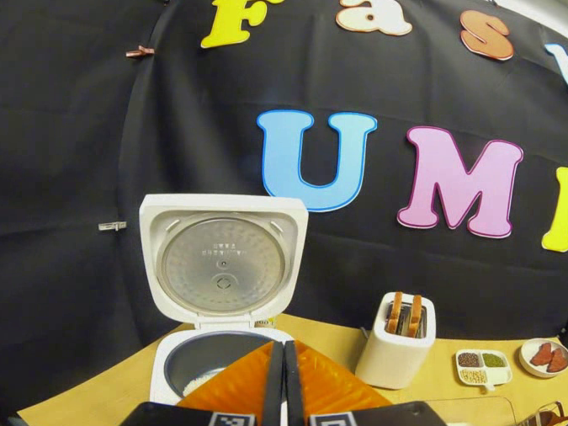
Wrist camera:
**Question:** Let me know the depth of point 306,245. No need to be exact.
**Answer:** 71 cm

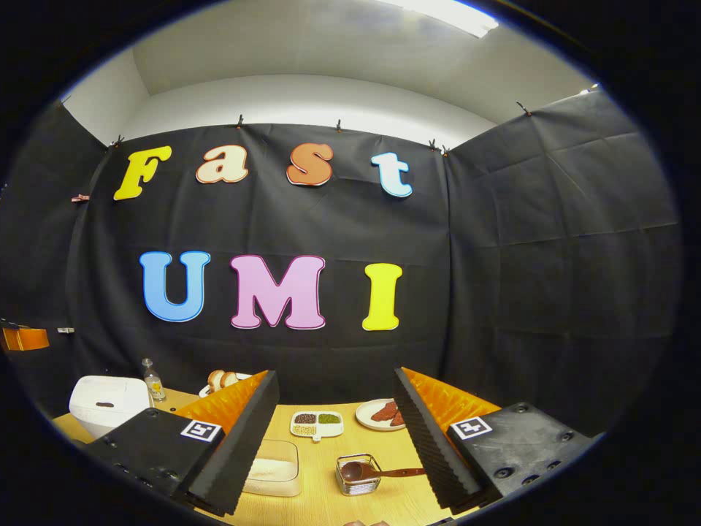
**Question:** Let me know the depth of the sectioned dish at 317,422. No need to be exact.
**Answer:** 56 cm

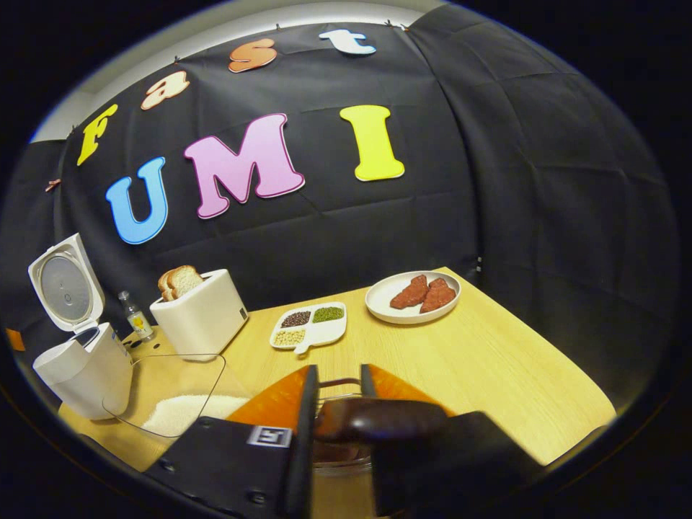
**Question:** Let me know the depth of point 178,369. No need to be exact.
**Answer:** 35 cm

